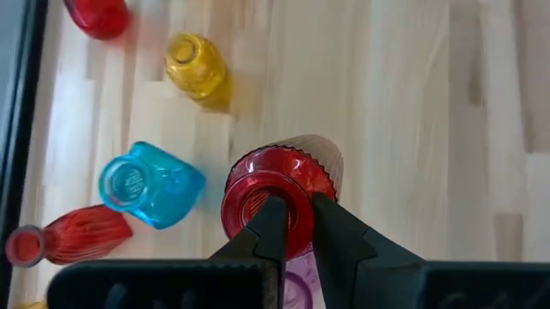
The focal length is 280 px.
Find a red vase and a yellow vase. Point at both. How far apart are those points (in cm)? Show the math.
Red vase: at (88, 232), depth ≈ 28.9 cm
Yellow vase: at (198, 71), depth ≈ 27.9 cm
Offset in the image plane ≈ 20.3 cm
Depth offset = 28.9 - 27.9 = 1.0 cm
Total distance = √(offset in the image plane² + depth offset²) = √(20.3² + 1.0²) = 20.3 cm
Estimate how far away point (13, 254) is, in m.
0.242
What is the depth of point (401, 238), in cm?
28.1
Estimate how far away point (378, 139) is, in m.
0.296
